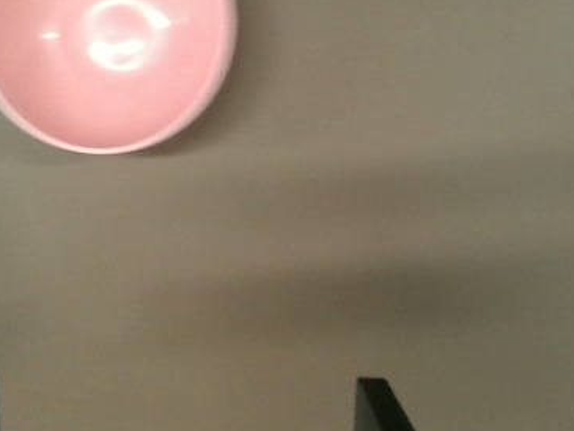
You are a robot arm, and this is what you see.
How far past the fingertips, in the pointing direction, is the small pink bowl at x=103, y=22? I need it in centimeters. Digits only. 20.9
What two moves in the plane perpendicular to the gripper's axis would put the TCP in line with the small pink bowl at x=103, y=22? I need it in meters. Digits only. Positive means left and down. 0.057, -0.123
